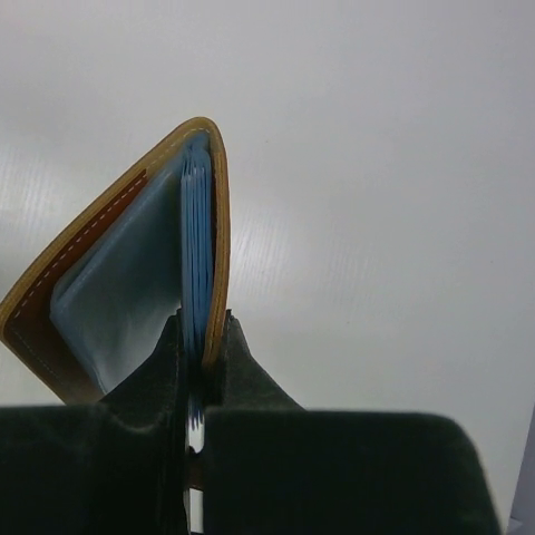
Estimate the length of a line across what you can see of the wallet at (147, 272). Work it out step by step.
True size ≈ 5.0 cm
Endpoints: (84, 209), (220, 344)
Size in the image = √((220 - 84)² + (344 - 209)²) = 192 px
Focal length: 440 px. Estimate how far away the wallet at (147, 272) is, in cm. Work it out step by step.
Distance from the camera = focal length · true size / size in the image = 440 · 5.0 / 192 = 11.5 cm
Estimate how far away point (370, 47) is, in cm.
42.0
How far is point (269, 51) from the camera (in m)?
0.40
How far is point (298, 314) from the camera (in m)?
0.41
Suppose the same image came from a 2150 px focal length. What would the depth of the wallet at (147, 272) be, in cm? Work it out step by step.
Distance from the camera = focal length · true size / size in the image = 2150 · 5.0 / 192 = 56.0 cm
